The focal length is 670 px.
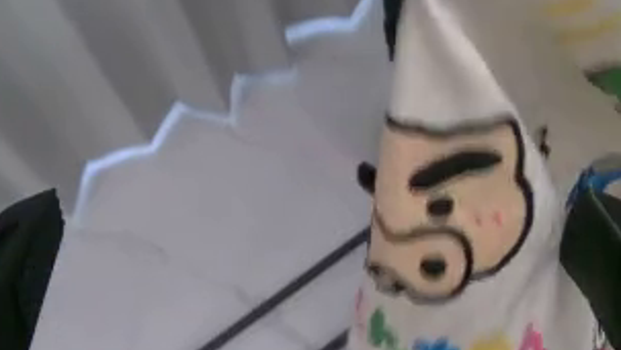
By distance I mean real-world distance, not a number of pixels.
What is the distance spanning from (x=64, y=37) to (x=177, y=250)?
1.529ft

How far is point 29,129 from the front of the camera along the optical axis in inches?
52.31

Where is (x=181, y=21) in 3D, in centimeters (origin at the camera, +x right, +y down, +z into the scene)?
(-26.1, -30.4, 134.4)

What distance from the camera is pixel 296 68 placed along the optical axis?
1.58 metres

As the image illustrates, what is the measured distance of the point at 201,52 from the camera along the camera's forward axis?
140.8 centimetres

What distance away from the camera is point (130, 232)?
4.514 ft

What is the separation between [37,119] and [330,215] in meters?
0.63

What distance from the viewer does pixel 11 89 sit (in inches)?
49.75

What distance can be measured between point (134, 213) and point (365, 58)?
0.63 meters

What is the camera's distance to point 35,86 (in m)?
1.30

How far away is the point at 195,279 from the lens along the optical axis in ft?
4.18

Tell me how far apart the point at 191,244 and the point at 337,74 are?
517mm

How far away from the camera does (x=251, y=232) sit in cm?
132.1

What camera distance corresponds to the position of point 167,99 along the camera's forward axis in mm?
1509

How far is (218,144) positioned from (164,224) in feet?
0.73

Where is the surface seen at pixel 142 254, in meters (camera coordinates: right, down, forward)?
(-0.345, 0.165, 1.333)

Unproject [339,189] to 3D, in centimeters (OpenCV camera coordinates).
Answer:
(5.4, 3.2, 134.6)
